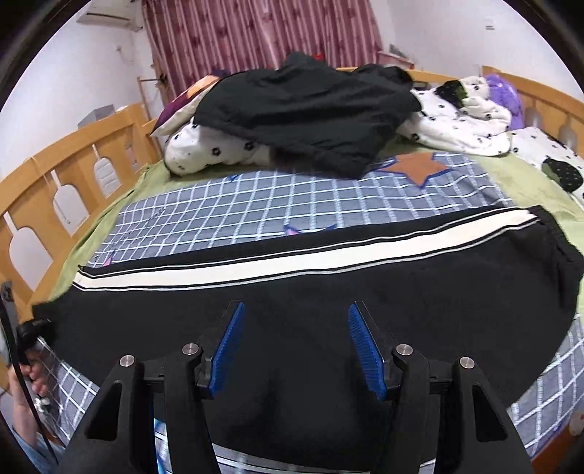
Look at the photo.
1. Please tell me the depth of the point at 146,173 as seen from the camera. (in millimeters) Number only.
883
2. How far from the camera would you say the point at 298,143 is? (in millimeters) Number only.
431
3. Compared with the point at 358,314, is the point at 408,183 closer to the camera?
no
4. Estimate the real-world distance between the point at 358,314 and the point at 146,173. (in millimeters) Number only.
1165
